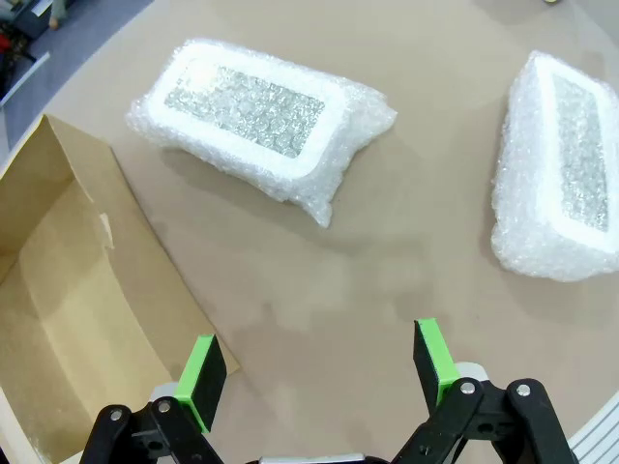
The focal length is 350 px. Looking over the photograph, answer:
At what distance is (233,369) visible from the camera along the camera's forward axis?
0.243m

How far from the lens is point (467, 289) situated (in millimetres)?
231

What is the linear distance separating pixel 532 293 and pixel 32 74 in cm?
266.1

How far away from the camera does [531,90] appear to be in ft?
0.612

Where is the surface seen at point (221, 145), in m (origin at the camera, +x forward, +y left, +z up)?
(0.210, 0.057, 0.058)

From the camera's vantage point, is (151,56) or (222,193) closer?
(222,193)

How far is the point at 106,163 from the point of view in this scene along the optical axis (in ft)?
0.859

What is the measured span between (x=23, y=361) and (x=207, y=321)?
0.662 feet

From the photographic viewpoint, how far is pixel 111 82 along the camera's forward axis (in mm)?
302

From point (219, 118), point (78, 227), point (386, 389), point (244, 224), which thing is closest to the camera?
point (219, 118)

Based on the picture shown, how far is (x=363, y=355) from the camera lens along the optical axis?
0.238 metres

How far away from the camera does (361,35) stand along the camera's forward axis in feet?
0.863

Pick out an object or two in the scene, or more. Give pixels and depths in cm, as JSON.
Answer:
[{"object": "open cardboard box", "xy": [68, 291], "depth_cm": 28.2}]

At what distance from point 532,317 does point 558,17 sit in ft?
0.947

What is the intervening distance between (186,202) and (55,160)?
0.134 meters

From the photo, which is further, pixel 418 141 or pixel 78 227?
pixel 78 227

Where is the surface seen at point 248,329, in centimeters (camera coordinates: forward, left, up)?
(25.3, 4.8, -6.8)

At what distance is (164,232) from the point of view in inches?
10.70
